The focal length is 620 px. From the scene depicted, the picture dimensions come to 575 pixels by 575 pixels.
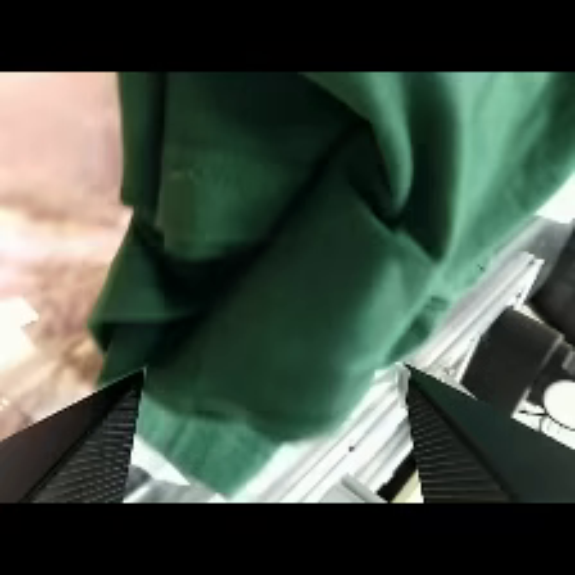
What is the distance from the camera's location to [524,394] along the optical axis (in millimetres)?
703

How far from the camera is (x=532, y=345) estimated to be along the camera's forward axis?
70.0 cm

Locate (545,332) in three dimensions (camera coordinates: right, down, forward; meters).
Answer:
(0.319, 0.040, 0.710)

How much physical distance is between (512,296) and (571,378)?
0.124 meters

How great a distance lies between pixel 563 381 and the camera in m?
0.694

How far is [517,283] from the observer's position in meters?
0.789

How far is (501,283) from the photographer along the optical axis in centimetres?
77.5

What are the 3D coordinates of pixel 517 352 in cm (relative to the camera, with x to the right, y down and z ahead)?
(28.5, 6.3, 70.4)

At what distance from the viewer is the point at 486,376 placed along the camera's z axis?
0.724 metres

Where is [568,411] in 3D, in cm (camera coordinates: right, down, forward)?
(33.8, 12.9, 69.3)

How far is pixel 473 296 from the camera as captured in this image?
0.703 meters

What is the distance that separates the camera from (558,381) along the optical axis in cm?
69.6

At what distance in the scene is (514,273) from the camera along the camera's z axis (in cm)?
80.7
